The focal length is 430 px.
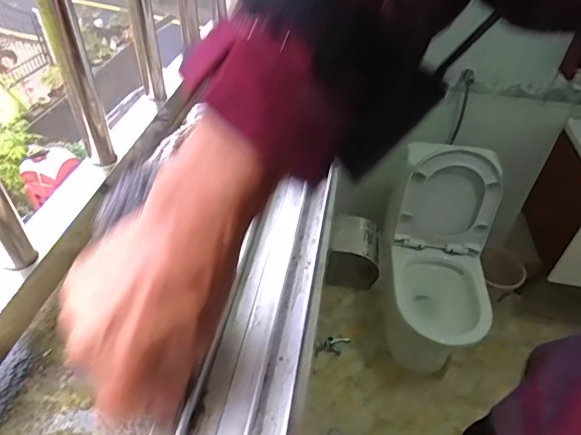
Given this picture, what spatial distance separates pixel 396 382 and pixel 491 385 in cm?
46.6

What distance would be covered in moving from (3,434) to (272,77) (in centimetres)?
25.3

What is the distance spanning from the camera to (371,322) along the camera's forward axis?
2169mm

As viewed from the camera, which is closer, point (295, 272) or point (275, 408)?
point (275, 408)

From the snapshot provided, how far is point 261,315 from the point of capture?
28.8cm

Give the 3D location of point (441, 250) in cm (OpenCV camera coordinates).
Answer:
(62.5, 13.8, 180.0)

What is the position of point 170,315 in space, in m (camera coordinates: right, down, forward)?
(-0.053, 0.043, 0.192)

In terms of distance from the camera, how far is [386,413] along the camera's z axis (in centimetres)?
168.0

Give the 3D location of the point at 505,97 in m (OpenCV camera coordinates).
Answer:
(0.886, -0.495, 1.793)

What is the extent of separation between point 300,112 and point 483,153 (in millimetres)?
1679

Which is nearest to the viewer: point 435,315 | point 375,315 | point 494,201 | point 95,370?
point 95,370

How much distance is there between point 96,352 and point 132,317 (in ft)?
0.068

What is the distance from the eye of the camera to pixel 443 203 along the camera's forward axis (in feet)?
5.894

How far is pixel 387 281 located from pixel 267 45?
6.604ft

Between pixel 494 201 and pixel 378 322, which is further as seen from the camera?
pixel 378 322

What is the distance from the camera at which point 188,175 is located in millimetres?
195

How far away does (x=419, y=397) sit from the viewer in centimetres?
172.8

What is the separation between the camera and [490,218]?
5.476 feet

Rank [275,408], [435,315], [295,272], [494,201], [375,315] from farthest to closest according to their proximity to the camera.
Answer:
[375,315] > [435,315] > [494,201] > [295,272] > [275,408]

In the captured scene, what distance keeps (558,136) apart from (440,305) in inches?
39.56

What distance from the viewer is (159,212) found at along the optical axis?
7.89 inches

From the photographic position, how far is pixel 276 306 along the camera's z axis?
0.292 m
